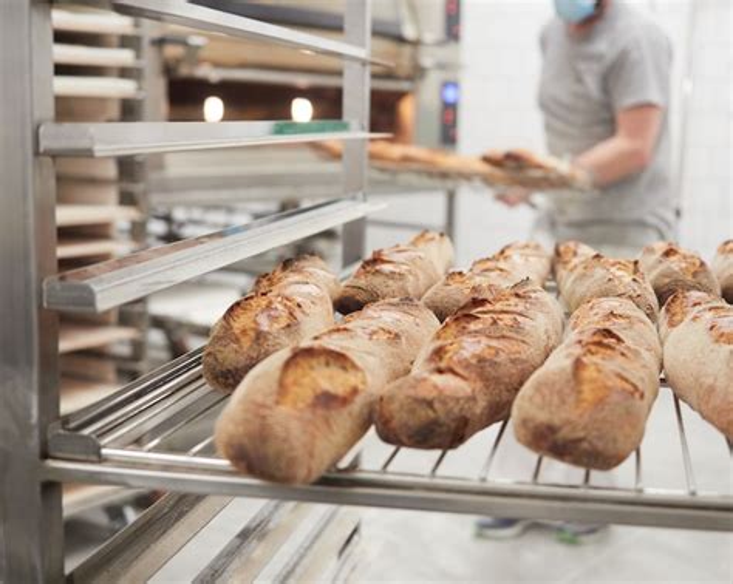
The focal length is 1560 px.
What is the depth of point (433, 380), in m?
2.54
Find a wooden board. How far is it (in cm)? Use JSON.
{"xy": [93, 215], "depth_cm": 430.7}
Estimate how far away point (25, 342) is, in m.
2.46
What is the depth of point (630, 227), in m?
5.25
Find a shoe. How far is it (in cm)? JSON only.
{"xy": [500, 527], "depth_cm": 484.5}
